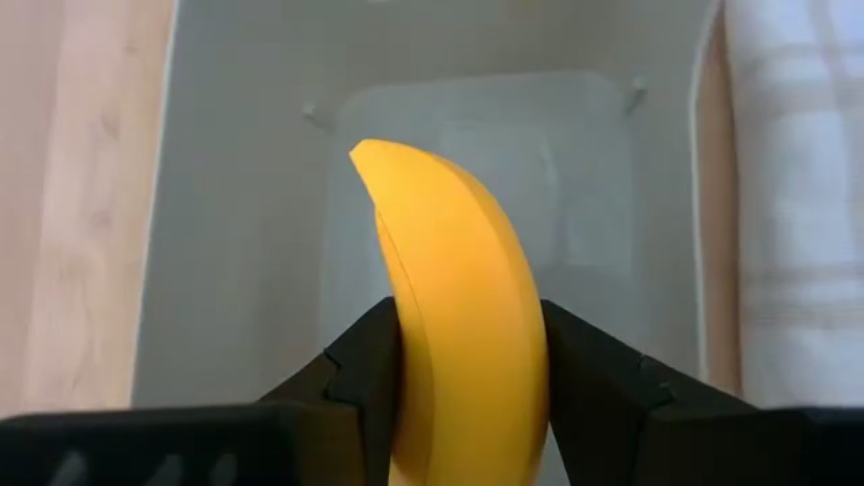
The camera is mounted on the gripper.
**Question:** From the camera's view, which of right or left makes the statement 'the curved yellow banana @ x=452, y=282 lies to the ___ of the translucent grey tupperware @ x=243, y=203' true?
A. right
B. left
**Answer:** A

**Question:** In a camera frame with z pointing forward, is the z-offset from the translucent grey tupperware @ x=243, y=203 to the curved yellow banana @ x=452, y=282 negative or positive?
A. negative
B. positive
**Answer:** A

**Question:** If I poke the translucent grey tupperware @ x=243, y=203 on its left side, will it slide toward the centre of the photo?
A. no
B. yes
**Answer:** B

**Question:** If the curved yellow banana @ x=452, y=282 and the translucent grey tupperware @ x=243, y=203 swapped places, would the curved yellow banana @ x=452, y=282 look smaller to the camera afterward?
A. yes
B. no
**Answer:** A

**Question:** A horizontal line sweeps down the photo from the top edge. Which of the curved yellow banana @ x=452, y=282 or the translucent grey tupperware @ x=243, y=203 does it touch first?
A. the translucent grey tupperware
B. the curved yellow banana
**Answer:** A

